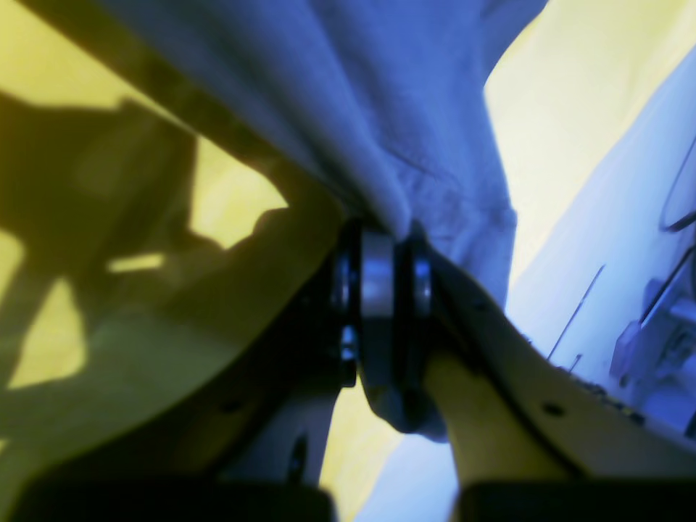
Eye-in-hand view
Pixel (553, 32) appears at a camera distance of 19.1 cm.
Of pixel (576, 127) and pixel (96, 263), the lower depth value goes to pixel (96, 263).
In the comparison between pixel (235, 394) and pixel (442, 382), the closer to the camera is pixel (235, 394).
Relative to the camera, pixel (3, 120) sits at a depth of 9.1 cm.
